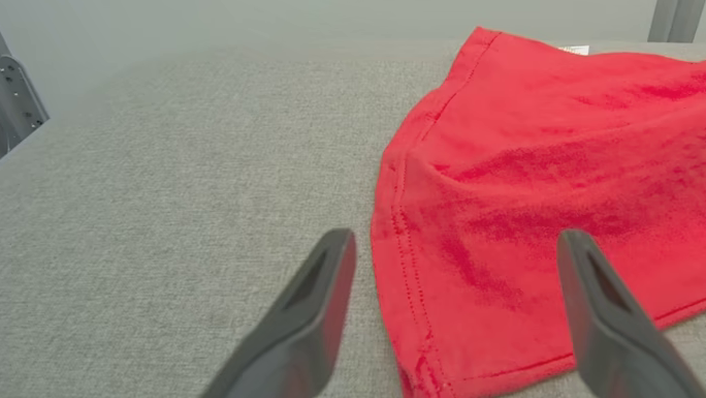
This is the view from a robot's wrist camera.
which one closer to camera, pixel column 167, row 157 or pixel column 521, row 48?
pixel column 167, row 157

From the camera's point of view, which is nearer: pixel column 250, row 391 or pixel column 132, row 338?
pixel column 250, row 391

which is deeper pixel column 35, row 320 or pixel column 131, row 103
pixel column 131, row 103

